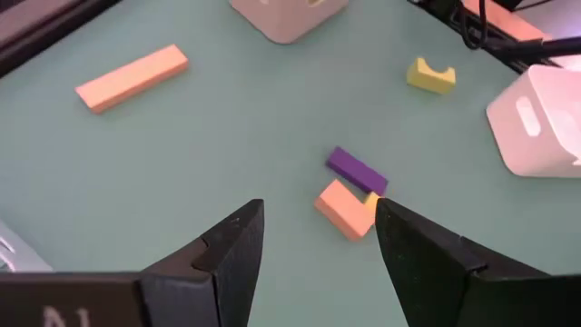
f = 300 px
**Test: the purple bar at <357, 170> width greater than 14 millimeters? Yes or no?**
Yes.

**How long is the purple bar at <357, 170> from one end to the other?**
Tip to tip, the purple bar at <357, 170> measures about 79 millimeters.

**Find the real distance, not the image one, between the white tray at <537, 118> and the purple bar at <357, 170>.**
The actual distance between the white tray at <537, 118> and the purple bar at <357, 170> is close to 248 millimeters.

